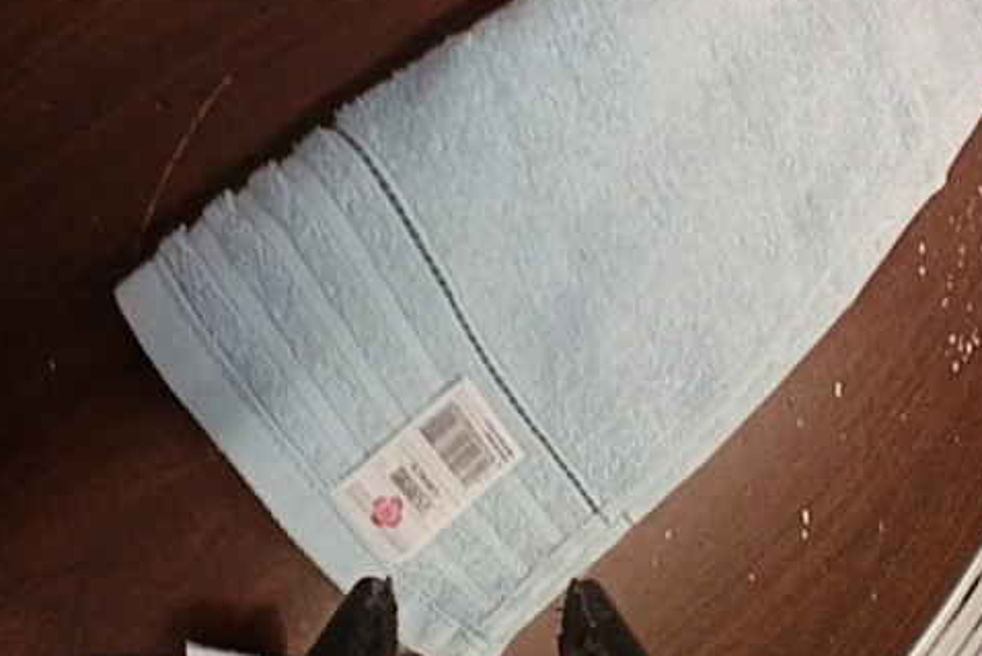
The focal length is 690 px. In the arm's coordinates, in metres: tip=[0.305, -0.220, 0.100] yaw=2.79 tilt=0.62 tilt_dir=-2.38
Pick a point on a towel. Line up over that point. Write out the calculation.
Towel: pixel (586, 227)
Where the gripper would land: (376, 489)
Offset right in the picture: about 0.063 m
Offset up in the picture: about 0.074 m
Picture right, in the arm's axes = (cos(yaw), sin(yaw)) = (cos(2.79), sin(2.79)) = (-0.939, 0.344)
Picture up, in the arm's axes = (-sin(yaw), cos(yaw)) = (-0.344, -0.939)
Move = offset right * picture right + offset up * picture up = 0.063 * (-0.939, 0.344) + 0.074 * (-0.344, -0.939) = (-0.085, -0.048) m
Goal = tip + move = (0.305, -0.220) + (-0.085, -0.048) = (0.220, -0.268) m
Length of the move = sqrt((-0.085)^2 + (-0.048)^2) = 0.098 m
Lined up already (within 0.02 m)? 0.098 >= 0.02, so no
